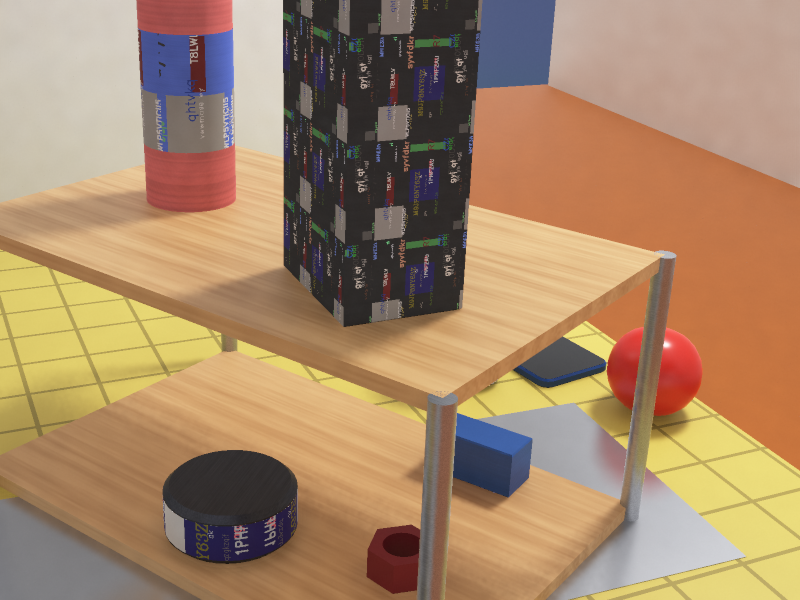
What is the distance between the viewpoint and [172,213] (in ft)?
2.392

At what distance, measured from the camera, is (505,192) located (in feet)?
13.731

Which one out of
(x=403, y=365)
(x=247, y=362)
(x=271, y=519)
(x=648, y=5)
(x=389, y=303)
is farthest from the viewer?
(x=648, y=5)

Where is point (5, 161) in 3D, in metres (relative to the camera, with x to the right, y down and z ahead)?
(-0.432, -0.152, 1.220)

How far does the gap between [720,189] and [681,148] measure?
0.598 metres

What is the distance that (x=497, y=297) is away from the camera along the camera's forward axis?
619 mm

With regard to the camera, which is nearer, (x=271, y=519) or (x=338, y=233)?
(x=338, y=233)

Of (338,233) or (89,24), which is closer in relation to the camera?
(338,233)

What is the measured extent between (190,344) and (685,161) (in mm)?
3992

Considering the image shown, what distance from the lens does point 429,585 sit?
540mm

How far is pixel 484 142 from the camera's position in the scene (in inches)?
190.69

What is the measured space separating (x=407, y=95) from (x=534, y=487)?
0.344 meters

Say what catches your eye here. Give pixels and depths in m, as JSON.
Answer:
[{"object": "can", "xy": [230, 506], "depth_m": 0.681}, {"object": "nut", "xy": [394, 558], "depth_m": 0.663}]

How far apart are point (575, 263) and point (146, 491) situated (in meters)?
0.327

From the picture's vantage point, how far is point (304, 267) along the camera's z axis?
2.021ft

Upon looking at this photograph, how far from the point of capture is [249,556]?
2.239 ft

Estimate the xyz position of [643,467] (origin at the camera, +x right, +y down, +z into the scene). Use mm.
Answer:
(163, 112, 747)

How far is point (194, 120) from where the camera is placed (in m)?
0.709
